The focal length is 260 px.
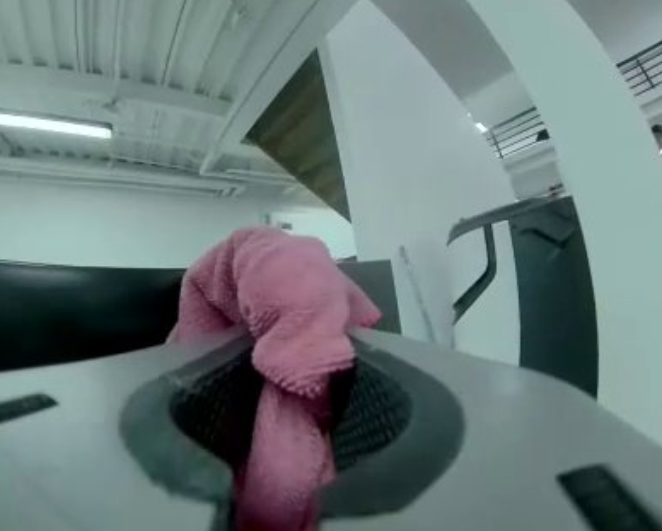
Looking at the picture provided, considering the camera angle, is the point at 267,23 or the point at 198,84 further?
the point at 198,84

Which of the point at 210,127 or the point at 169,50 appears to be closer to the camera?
the point at 169,50

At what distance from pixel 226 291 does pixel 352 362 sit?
0.186ft

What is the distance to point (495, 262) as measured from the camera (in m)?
1.001

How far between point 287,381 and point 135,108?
2.859m

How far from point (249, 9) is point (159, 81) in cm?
105.4

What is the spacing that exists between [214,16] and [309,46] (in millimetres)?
710

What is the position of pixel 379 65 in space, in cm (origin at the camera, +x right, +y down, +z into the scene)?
(43.4, -149.8, 159.9)

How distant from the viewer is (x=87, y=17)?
692 mm

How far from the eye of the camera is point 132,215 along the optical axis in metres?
2.693

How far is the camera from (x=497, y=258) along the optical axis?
102.1cm

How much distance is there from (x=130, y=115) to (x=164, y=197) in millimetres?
1348

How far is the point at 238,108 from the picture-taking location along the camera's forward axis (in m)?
1.793

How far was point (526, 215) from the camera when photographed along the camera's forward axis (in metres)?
0.871

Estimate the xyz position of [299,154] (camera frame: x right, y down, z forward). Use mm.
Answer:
(-322, -1178, 2554)

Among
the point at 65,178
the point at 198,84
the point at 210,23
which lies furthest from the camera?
the point at 65,178

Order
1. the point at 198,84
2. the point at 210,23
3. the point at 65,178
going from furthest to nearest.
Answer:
the point at 65,178
the point at 198,84
the point at 210,23

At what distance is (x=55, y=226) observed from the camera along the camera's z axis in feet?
6.759

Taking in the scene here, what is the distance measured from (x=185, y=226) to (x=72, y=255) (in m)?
1.511

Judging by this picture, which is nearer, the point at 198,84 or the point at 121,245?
the point at 198,84

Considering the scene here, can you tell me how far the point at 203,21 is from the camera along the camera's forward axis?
3.533 ft

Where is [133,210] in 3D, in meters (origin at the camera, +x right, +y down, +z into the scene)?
(-2.544, -0.589, 2.705)

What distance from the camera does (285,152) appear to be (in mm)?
2562
